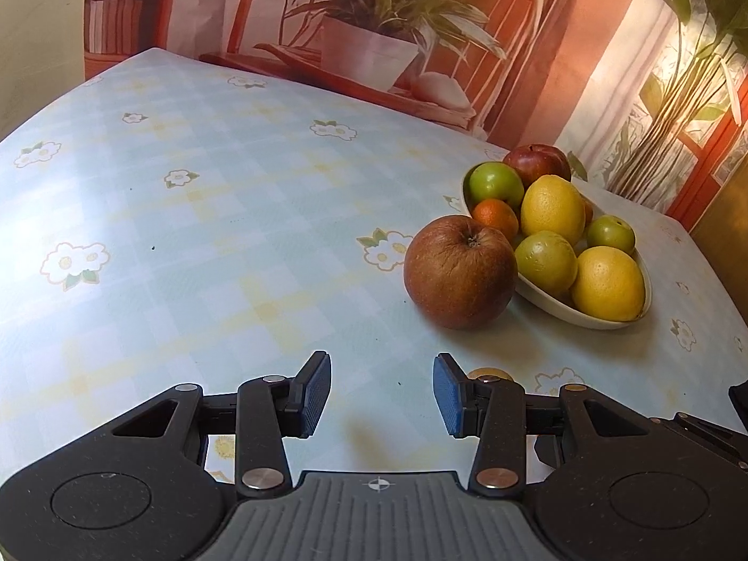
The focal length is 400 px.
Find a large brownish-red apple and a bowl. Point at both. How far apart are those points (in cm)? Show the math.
Large brownish-red apple: pixel (460, 270), depth ≈ 20.3 cm
Bowl: pixel (527, 289), depth ≈ 24.7 cm
Gap across the image ≈ 5.7 cm
Depth gap = 24.7 - 20.3 = 4.4 cm
Total distance = sqrt(gap across the image^2 + depth gap^2) = sqrt(5.7^2 + 4.4^2) = 7.2 cm
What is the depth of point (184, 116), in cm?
31.8
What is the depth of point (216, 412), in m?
0.090
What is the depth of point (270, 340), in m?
0.195
